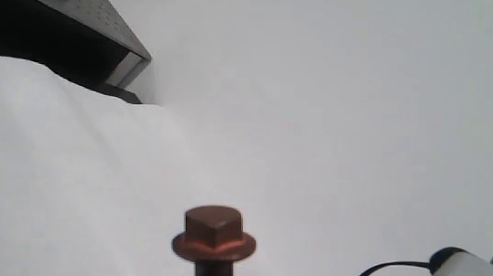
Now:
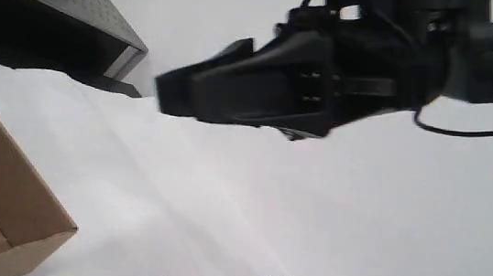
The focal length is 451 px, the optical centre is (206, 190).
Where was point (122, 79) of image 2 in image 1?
[125, 87]
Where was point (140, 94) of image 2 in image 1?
[141, 102]
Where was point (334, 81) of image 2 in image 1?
moved
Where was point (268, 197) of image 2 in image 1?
[273, 211]
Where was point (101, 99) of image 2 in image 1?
[89, 98]
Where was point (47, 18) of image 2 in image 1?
[32, 12]
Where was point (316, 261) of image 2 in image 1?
out of view
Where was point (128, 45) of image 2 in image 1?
[129, 51]
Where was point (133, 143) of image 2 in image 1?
[119, 144]
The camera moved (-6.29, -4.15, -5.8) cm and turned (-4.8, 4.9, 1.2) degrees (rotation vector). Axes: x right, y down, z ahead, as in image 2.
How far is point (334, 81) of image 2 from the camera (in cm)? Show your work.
In image 1: it moved, so can't triangulate
Depth ≈ 23.0 cm
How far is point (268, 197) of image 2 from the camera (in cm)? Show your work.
In image 1: (273, 211)
Lens distortion: small
With the camera's turn undone = (273, 211) rotated by (4.8, -4.9, -1.2) degrees = (234, 172)
Shift in x = 234 - 268 = -34 px
Pixels from centre = 234 - 206 = 28 px
Depth = (focal length * move right - pixels from centre * move ahead) / shift = (451 * (-6.29) - 28 * (-5.8)) / (-34) = (-2836.79 - (-162.4)) / (-34) = -2674.39 / (-34) = 78.7 cm
